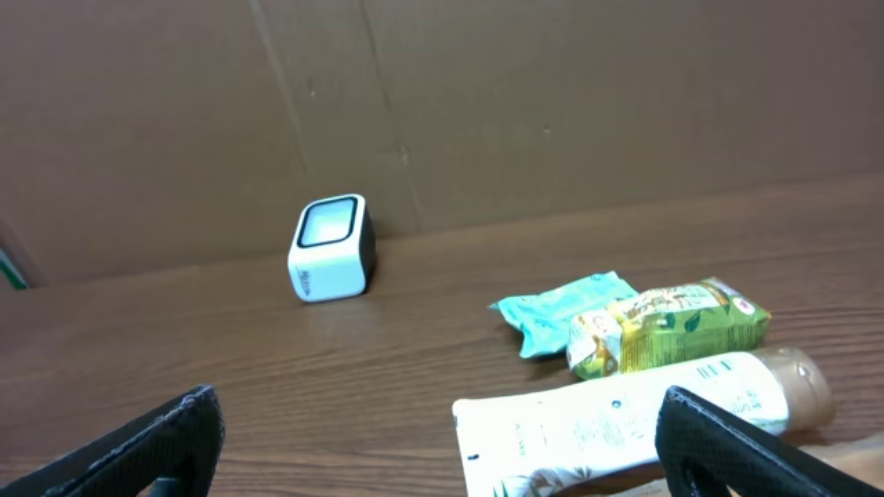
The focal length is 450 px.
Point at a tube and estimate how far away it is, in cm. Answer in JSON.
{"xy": [550, 439], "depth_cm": 26.2}
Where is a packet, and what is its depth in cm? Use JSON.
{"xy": [673, 325], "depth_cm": 30.2}
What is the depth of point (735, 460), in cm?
7.0
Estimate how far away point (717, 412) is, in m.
0.08
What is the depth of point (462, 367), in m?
0.38
